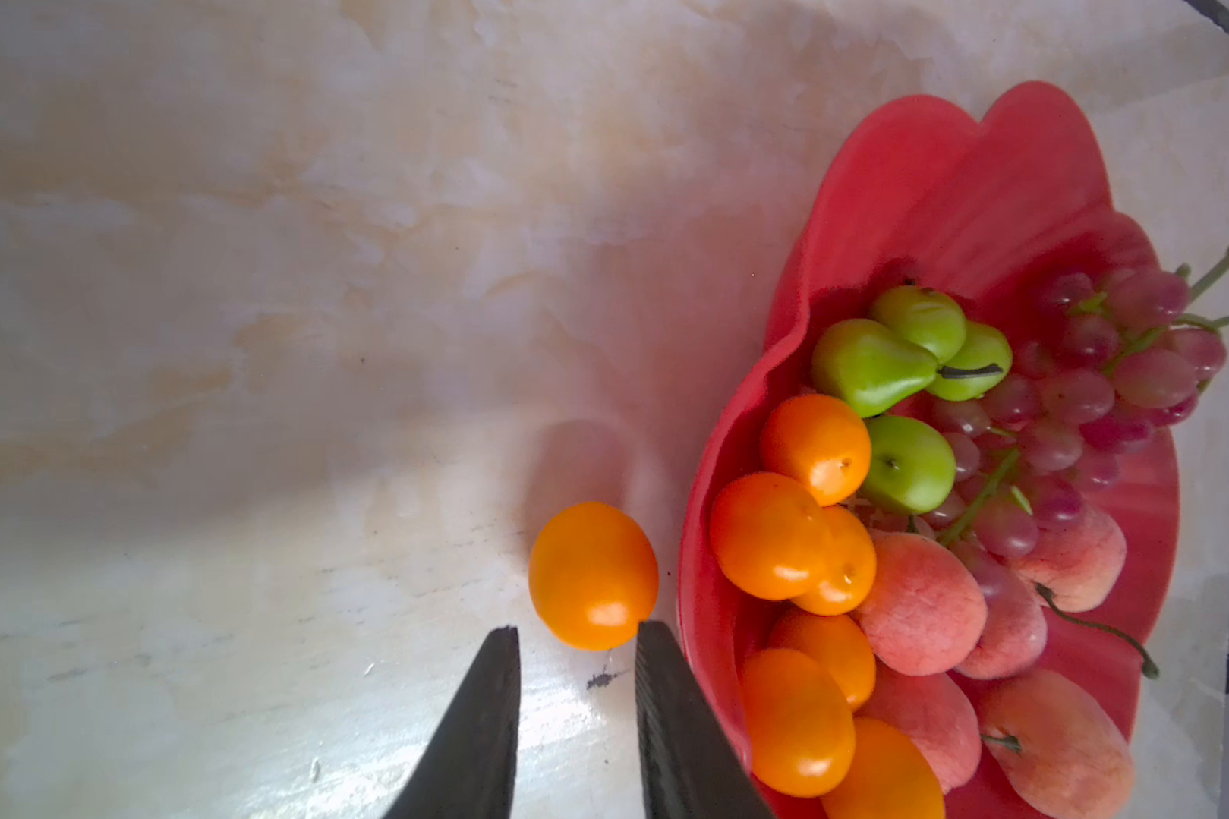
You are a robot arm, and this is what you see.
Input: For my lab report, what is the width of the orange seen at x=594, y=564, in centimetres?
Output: I'd say 3.2 centimetres.
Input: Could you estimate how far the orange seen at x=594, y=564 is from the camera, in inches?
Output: 4.7 inches.
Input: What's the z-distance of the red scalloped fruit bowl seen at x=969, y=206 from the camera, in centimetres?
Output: Depth: 17.9 centimetres.
